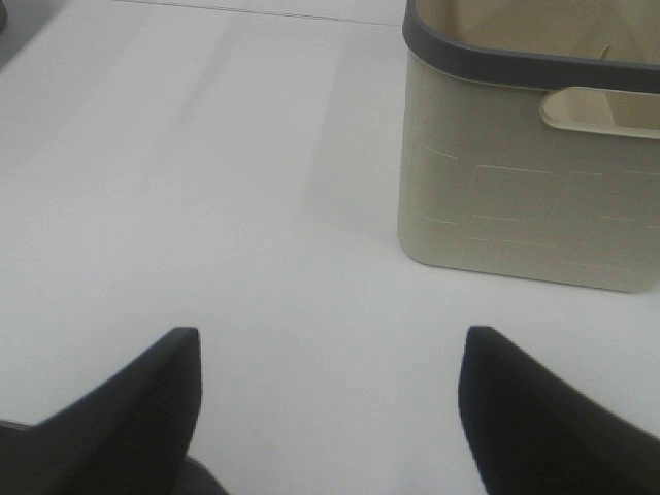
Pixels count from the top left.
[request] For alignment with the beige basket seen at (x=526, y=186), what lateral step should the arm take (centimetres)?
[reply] right: 13.1
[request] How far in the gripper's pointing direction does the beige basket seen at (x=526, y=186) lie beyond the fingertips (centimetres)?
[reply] 21.8
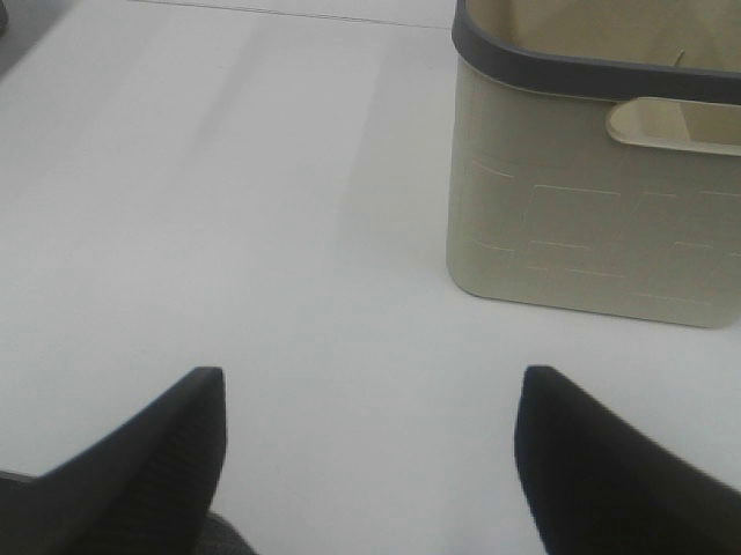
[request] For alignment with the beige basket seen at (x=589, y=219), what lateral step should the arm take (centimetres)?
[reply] right: 13.3
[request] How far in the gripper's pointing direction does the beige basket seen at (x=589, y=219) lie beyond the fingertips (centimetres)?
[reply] 22.3
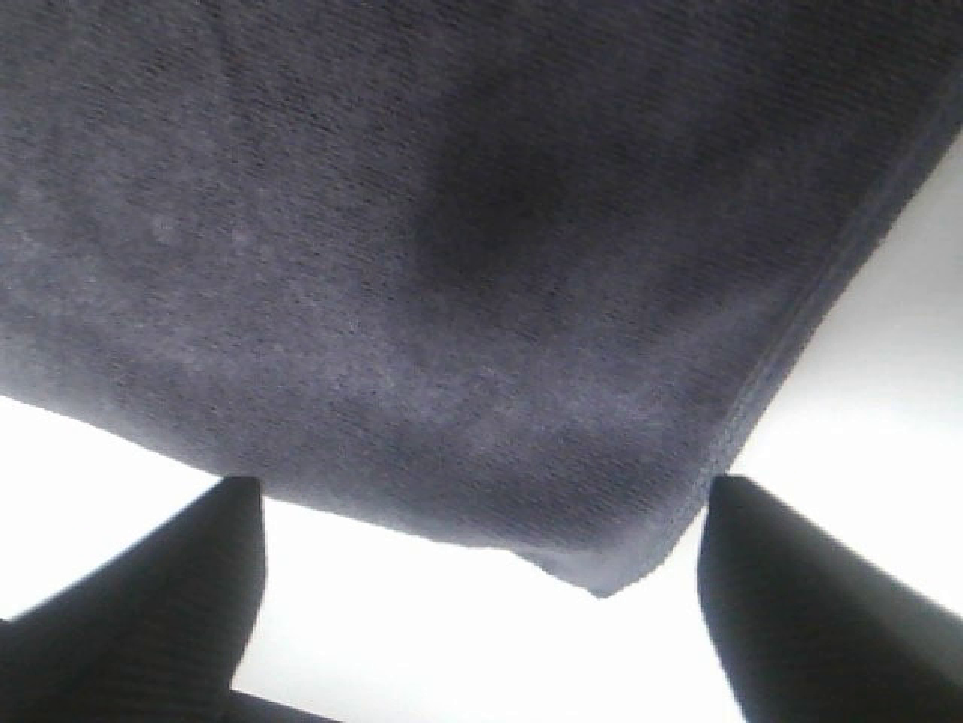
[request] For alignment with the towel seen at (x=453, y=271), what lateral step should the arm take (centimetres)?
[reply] left: 0.5
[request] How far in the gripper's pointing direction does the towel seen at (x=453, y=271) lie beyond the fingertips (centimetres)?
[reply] 5.2
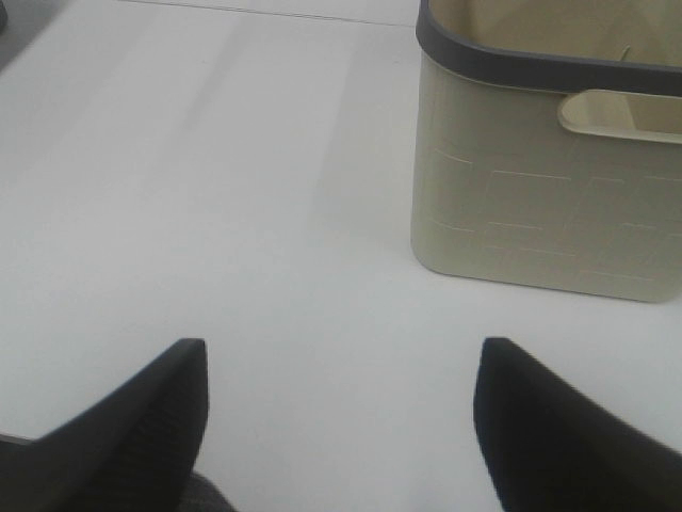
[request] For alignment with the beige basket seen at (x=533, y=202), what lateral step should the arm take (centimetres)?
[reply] right: 12.8
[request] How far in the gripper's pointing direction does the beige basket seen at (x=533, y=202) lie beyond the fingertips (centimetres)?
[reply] 22.5
